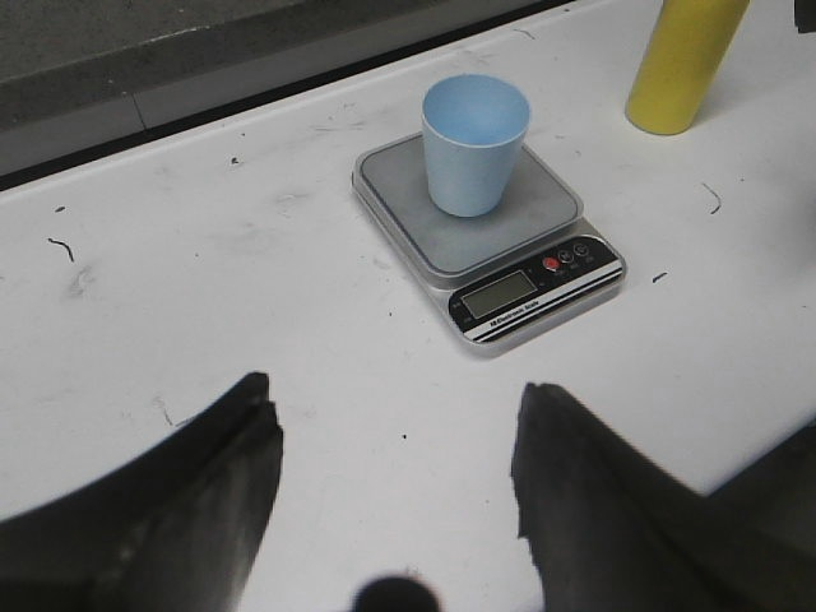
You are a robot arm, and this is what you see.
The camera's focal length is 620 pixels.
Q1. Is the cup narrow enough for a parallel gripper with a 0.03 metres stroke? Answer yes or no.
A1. No

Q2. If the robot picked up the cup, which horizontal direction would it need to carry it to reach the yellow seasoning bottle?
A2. Right

